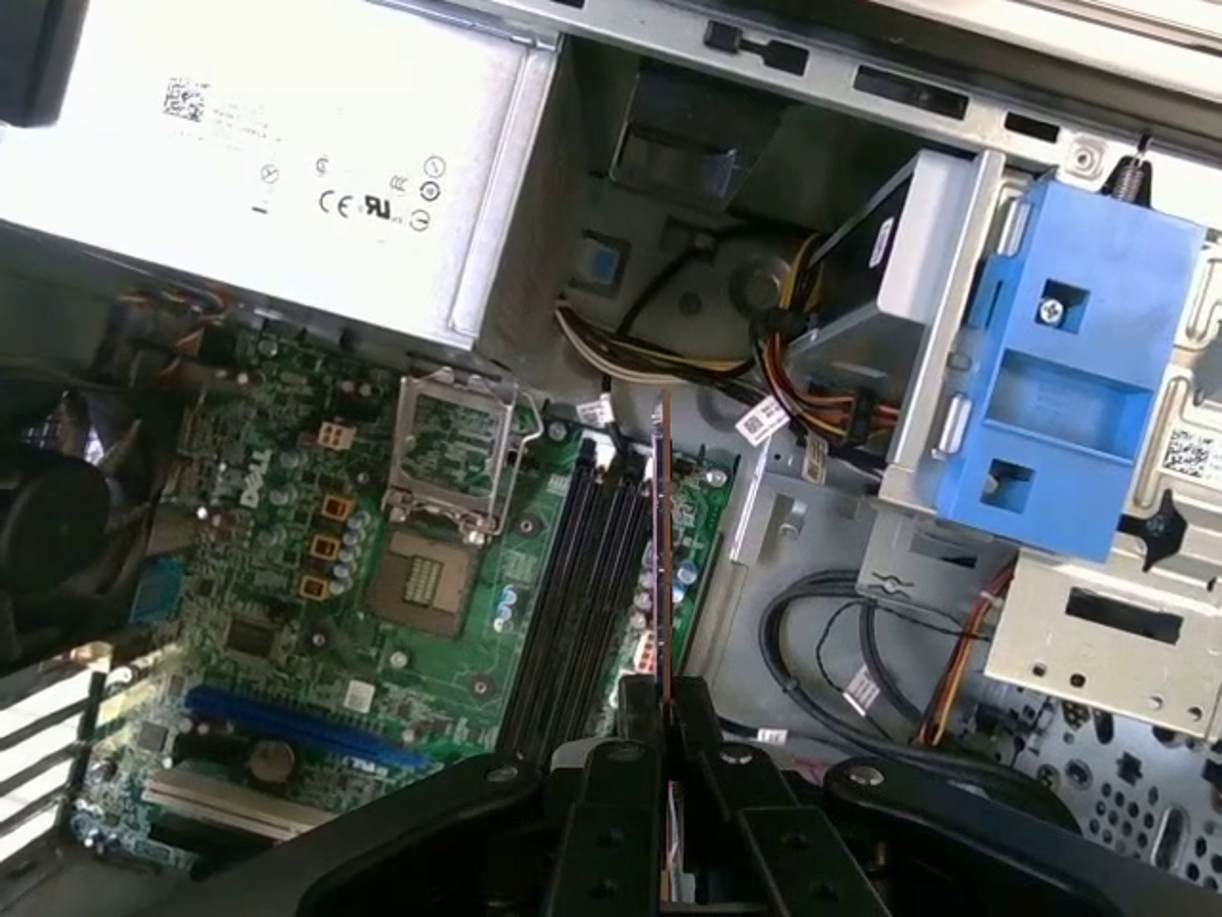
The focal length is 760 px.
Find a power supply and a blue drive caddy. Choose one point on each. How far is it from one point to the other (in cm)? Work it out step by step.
Power supply: pixel (270, 153), depth: about 18.5 cm
Blue drive caddy: pixel (1043, 383), depth: about 17.9 cm
Offset across the image: about 19.6 cm
Depth offset = 18.5 - 17.9 = 0.6 cm
Total distance = sqrt(offset across the image^2 + depth offset^2) = sqrt(19.6^2 + 0.6^2) = 19.6 cm
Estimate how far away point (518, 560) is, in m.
0.331
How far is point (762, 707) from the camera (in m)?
0.346
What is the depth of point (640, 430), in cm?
33.5
